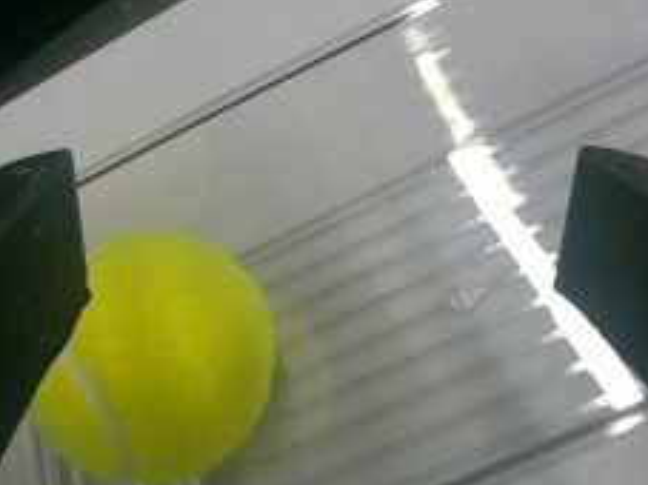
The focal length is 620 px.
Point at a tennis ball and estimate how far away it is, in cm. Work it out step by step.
Pixel: (152, 395)
Edges: (121, 478), (208, 243)
Apparent span = √((208 - 121)² + (478 - 243)²) = 251 px
Actual span ≈ 6.0 cm
Depth = focal length × actual span / apparent span = 620 × 6.0 / 251 = 14.8 cm
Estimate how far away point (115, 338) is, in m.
0.14
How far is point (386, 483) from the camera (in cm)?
17.4
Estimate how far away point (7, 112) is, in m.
0.29
